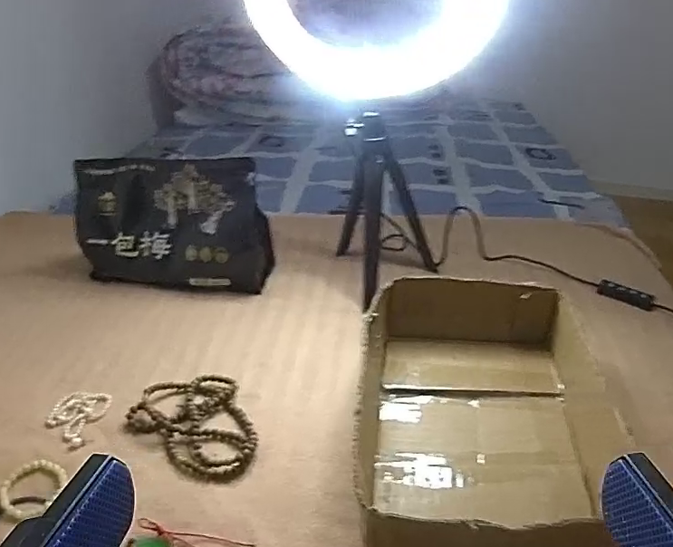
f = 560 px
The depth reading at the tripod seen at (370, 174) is 57.3 cm.
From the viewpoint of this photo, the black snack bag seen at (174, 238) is 60.4 cm away.
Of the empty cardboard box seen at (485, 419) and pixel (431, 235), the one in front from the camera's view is the empty cardboard box seen at (485, 419).
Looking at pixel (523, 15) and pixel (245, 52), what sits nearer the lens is pixel (245, 52).
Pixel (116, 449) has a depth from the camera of 40.1 cm.
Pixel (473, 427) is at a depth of 41.2 cm.
